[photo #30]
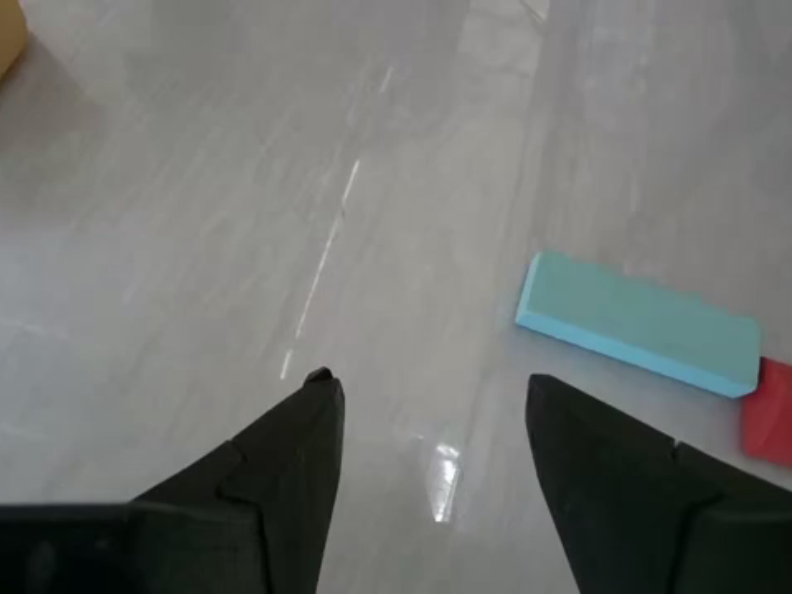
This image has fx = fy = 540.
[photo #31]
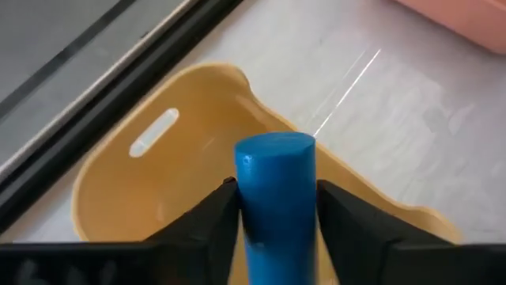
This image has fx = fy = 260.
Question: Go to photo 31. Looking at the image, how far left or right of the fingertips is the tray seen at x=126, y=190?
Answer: left by 7.4 cm

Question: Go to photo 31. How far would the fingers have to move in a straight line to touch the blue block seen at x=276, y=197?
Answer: 2.6 cm

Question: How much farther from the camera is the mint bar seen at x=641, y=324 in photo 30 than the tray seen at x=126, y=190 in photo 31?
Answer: 7.4 cm

